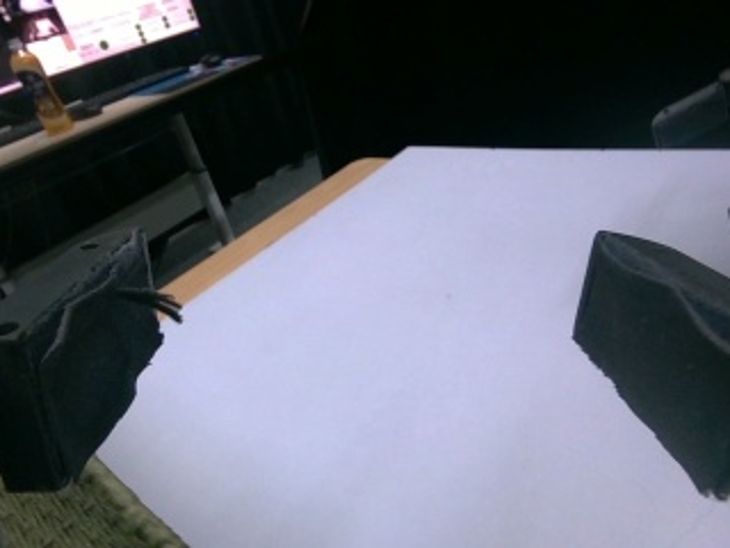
Give me the range from the camera to the orange bottle @ [44, 97]. (in millimetres)

Estimated at 1121 mm.

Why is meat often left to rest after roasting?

Resting lets the juices settle back through the meat so that fewer run out when it is cut.

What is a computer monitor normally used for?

It is used to display pictures and text from a computer.

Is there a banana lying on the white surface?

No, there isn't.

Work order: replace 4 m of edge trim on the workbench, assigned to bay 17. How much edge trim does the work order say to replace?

The work order says to replace 4 m of edge trim.

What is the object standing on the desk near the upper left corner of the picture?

A bottle of orange drink

closest to cam between pixel [14, 60] and pixel [621, 492]?

Pixel [621, 492] is closer.

